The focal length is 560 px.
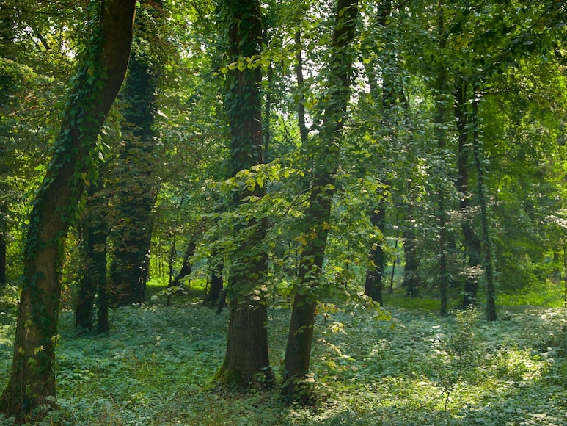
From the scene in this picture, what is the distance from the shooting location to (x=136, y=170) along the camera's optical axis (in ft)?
48.9

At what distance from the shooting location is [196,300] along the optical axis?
76.5 feet

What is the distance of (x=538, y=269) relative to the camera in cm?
3141

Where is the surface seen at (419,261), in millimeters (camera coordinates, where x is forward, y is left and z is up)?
(24752, -6135, -2192)

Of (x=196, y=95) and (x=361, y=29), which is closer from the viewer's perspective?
(x=361, y=29)

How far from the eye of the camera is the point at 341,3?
362 inches

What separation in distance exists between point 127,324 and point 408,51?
1154 centimetres

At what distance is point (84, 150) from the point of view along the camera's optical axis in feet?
27.6

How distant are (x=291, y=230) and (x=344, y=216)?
98cm

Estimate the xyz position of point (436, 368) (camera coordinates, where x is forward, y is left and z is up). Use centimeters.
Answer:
(1199, -334, -338)

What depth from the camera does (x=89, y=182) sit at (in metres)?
8.61

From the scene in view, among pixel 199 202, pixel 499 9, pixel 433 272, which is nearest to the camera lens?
pixel 499 9

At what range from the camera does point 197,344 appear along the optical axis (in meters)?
14.6

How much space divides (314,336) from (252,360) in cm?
157

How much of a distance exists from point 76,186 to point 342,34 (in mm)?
4665

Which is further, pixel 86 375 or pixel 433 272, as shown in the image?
pixel 433 272

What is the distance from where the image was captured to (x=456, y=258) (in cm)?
2154

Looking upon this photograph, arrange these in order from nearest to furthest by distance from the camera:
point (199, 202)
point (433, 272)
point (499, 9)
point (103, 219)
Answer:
point (499, 9)
point (103, 219)
point (199, 202)
point (433, 272)

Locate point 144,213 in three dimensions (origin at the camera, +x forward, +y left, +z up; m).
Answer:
(16.59, 4.12, -0.01)

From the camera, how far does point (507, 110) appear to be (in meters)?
22.5

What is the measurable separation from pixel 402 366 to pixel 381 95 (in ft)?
20.7

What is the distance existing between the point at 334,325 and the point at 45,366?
4.30m

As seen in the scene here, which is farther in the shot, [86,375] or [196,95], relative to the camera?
[196,95]
